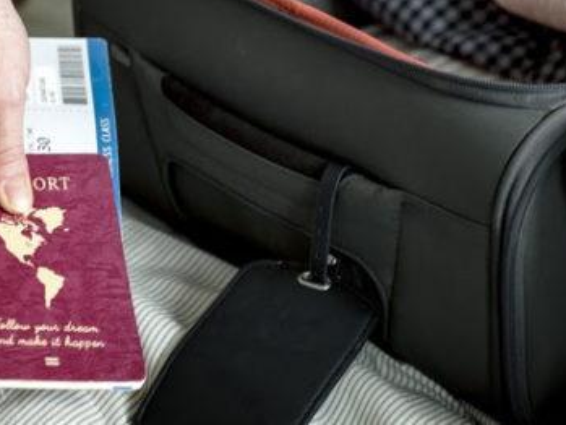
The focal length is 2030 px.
The width across the blue and white airline ticket seen at (65,104) works out to 72 millimeters.
The camera's distance to the checkered fabric garment seen at (454,10) comes out to 1304 millimeters.
From the lens, the blue and white airline ticket seen at (65,104) is about 1116 millimeters away.
